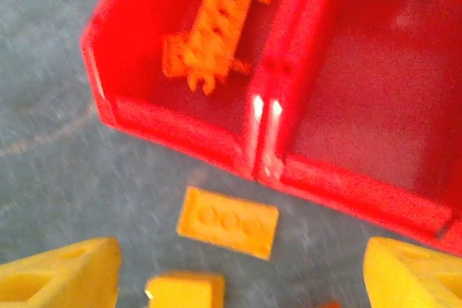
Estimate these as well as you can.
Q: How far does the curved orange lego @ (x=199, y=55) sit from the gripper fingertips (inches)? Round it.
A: about 6 inches
